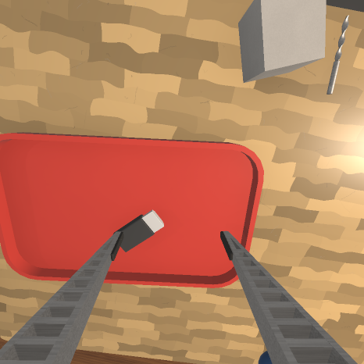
Is the separation between the block near [283, 29] and the camera under 100 mm? (Y/N)
=> N.
At what distance from the camera does the plug near [140, 229] appear (mm)?
=> About 201 mm.
What's the z-distance of point [38, 235] from the camera (mm)?
=> About 209 mm.
Camera distance of the tray near [111, 190] (mm)?
=> About 199 mm.
Find the depth of point [183, 260]. Answer in mm.
=> About 227 mm.
What distance separates point [171, 195] from the camera (mm)?
=> About 204 mm.
Is point [245, 113] less than 300 mm from the camera? (Y/N)
=> Y.
